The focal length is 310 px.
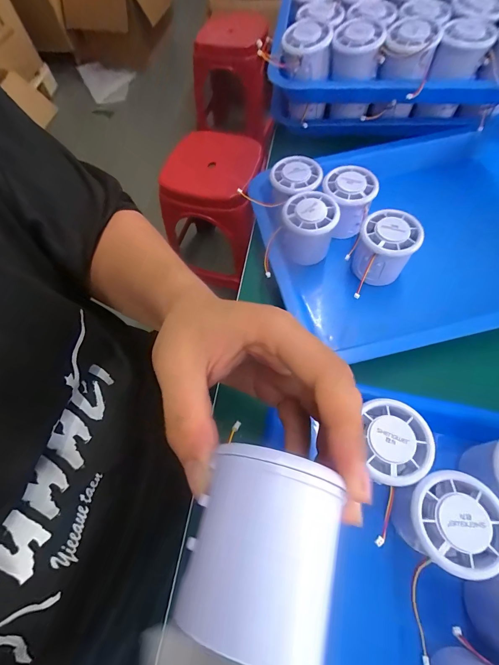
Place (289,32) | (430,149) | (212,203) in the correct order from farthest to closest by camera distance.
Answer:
(212,203) → (430,149) → (289,32)

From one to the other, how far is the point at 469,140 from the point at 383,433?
0.390 metres

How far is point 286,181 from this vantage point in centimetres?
33.3

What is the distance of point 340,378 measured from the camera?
0.432ft

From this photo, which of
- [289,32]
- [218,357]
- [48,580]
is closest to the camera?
[218,357]

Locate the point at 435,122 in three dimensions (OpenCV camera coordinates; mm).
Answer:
(240, -272, 401)

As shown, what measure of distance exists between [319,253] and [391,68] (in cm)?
22.7

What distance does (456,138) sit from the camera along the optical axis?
0.391 m

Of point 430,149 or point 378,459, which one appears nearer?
point 378,459

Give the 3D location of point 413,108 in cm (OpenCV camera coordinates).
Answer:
(20.5, -27.9, 38.5)

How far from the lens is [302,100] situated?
0.390 m

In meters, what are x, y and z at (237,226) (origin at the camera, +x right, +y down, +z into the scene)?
(-0.032, -0.298, 0.870)

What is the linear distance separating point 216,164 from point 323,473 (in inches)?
39.55

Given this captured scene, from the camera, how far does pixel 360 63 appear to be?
0.347 metres

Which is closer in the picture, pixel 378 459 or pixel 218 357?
pixel 218 357

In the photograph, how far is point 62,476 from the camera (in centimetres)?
25.3

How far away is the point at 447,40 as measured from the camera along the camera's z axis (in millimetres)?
321

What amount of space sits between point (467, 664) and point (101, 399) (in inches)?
12.88

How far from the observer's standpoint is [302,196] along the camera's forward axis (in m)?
0.322

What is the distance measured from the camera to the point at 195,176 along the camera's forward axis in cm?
99.8

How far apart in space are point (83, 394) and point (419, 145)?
0.477 m

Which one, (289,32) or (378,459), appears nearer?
(378,459)

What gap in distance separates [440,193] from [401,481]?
382 mm
